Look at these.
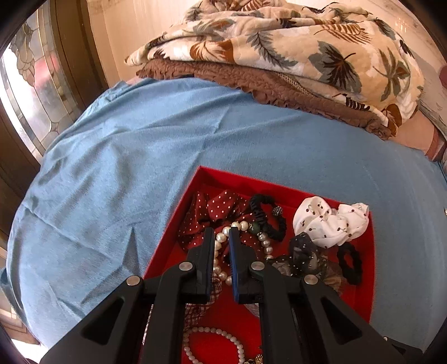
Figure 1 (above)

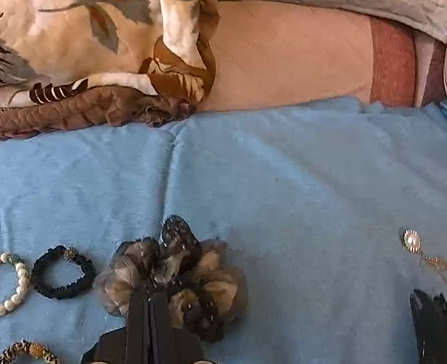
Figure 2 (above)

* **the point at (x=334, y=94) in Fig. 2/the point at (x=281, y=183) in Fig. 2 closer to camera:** the point at (x=281, y=183) in Fig. 2
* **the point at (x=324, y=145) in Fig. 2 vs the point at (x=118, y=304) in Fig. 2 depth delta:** 18 centimeters
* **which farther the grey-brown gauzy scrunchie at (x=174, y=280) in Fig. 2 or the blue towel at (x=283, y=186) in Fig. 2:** the blue towel
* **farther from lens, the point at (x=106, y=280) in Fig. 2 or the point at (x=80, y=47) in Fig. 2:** the point at (x=80, y=47) in Fig. 2
